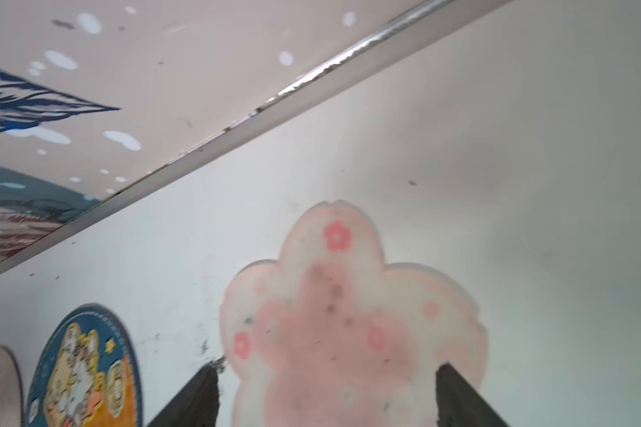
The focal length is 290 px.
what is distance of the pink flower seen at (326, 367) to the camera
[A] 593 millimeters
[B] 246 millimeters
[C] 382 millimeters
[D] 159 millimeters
D
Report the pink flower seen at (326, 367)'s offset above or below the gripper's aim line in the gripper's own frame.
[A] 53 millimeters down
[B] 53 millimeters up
A
